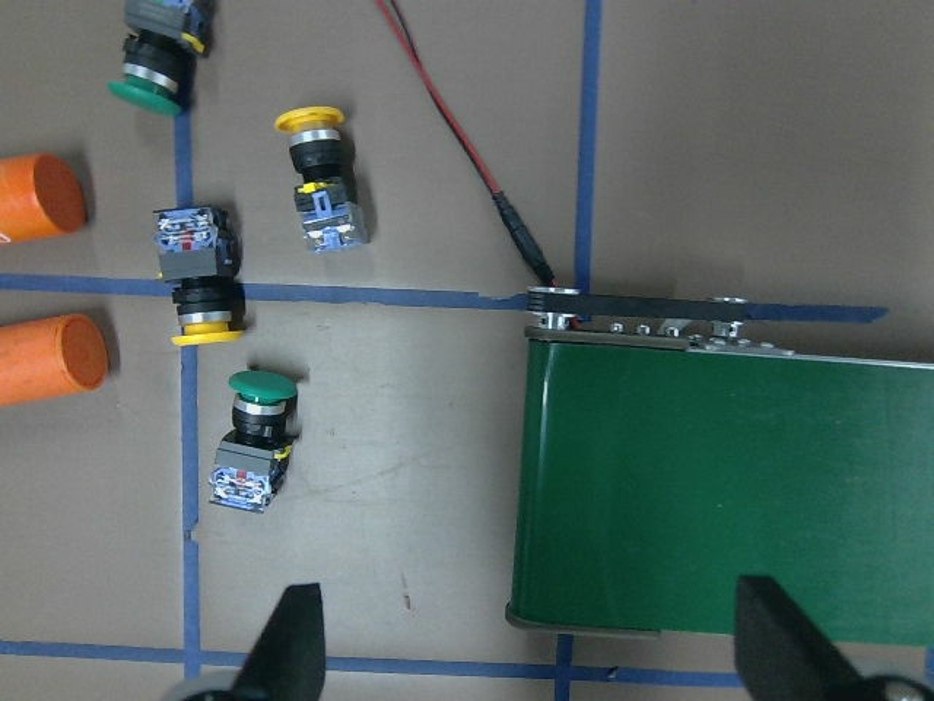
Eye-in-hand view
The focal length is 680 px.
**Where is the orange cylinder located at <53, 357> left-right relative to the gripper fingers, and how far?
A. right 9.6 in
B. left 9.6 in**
B

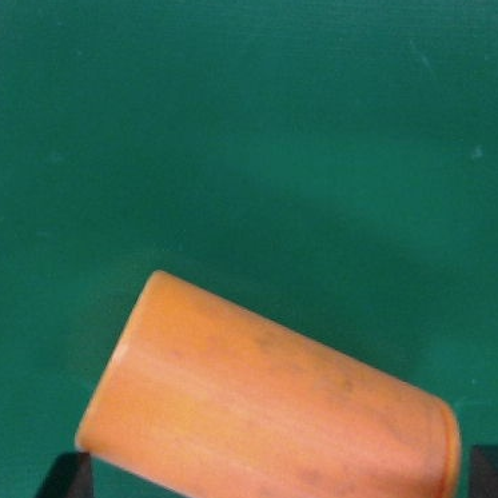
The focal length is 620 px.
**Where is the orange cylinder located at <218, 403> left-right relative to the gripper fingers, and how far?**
left 0.6 in

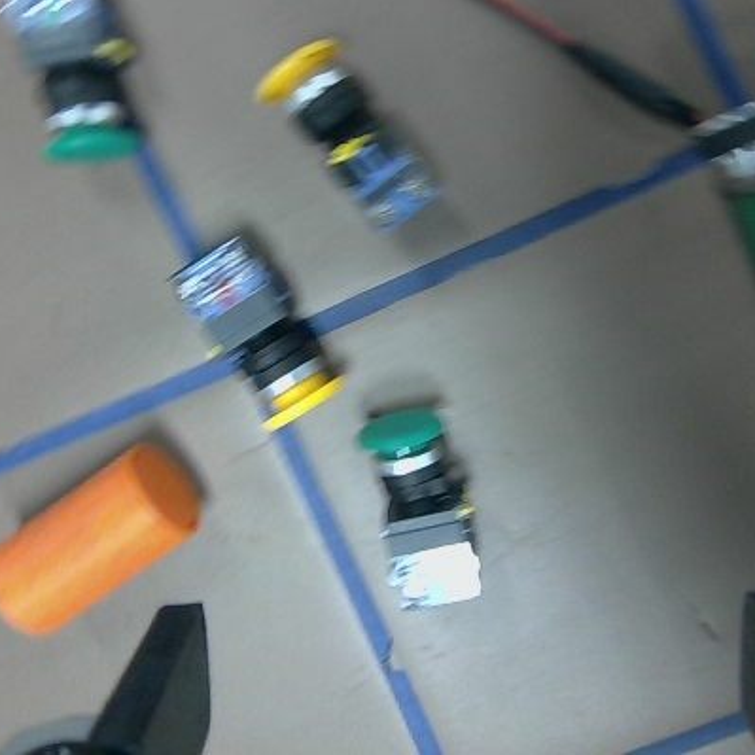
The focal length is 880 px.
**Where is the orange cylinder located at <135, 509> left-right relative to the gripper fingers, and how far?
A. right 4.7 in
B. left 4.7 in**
B

